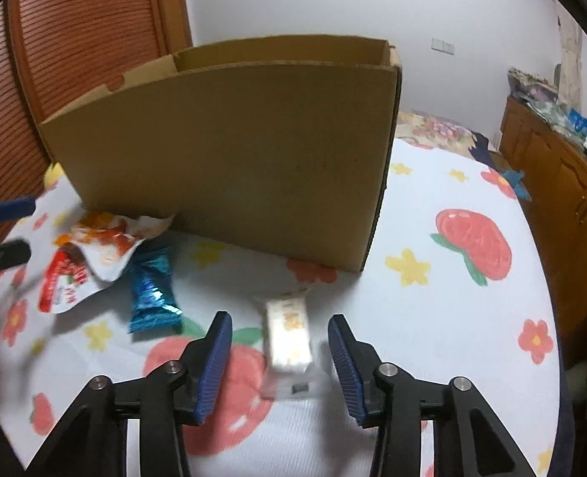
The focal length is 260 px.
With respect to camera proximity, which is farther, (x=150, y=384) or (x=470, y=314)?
(x=470, y=314)

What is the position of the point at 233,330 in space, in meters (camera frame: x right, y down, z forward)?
(-0.034, 0.053, 0.140)

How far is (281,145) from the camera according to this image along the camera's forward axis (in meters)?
0.106

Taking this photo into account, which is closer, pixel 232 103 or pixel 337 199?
pixel 232 103

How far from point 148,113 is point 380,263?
0.549 ft

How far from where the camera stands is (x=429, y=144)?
0.925 meters

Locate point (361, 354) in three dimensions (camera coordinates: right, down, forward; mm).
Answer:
(25, 42, 85)

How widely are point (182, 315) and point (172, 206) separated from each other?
0.253 ft

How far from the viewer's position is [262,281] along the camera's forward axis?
16.2 centimetres

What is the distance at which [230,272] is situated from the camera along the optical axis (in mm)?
168

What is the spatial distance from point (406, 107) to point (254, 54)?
184.5cm

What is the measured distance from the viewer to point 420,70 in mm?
1412

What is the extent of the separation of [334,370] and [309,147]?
10.9 centimetres

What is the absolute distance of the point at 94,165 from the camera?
6.28 inches

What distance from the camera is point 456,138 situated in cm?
96.6

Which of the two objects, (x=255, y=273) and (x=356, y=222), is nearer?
(x=356, y=222)

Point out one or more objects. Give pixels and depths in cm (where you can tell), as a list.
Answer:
- wooden slatted door (89, 45)
- white wrapped bar (289, 335): 12.2 cm
- blue packet (152, 288): 14.4 cm

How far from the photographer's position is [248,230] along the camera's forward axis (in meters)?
0.163
